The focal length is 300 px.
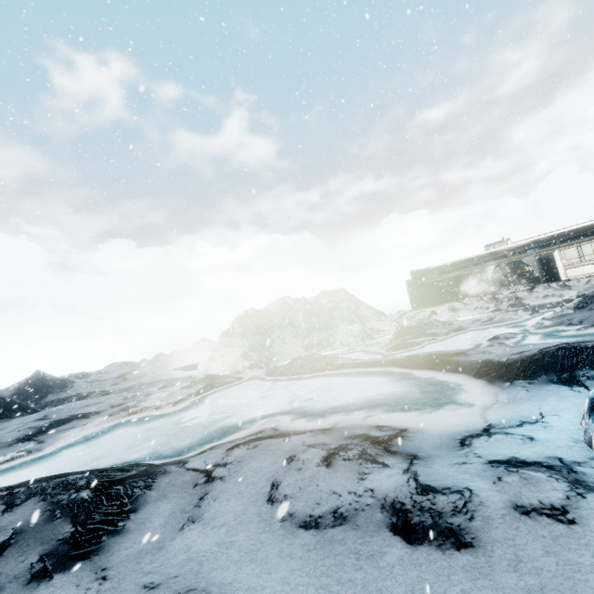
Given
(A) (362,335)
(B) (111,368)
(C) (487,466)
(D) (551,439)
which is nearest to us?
(C) (487,466)

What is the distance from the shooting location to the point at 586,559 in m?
2.66

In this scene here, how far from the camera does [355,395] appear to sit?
11.2 m

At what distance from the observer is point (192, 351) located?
56.5m

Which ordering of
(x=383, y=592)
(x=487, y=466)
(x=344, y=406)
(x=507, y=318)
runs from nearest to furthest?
(x=383, y=592)
(x=487, y=466)
(x=344, y=406)
(x=507, y=318)

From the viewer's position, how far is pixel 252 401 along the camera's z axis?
46.0 feet

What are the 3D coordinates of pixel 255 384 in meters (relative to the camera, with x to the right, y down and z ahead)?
(-2.46, 5.23, 17.72)

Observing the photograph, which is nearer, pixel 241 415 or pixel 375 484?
pixel 375 484

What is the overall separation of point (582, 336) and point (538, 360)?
5861 millimetres

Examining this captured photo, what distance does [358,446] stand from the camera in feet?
18.5

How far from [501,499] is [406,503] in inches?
43.0

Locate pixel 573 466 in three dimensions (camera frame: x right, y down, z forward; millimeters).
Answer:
(3662, 2247, 3939)

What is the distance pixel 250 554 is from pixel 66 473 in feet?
23.0

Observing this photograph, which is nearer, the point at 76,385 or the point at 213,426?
the point at 213,426

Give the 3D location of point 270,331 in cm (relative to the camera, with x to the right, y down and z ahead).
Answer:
(-253, 333, 2844)

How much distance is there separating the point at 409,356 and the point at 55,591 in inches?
481

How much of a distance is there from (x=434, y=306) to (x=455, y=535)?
109 ft

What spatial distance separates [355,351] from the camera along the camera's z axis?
20625mm

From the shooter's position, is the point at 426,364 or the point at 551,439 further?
the point at 426,364

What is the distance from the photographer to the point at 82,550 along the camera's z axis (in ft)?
15.1

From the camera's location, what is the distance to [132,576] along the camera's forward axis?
393cm

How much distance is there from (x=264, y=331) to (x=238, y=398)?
12823mm

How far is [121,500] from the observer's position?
5820 millimetres
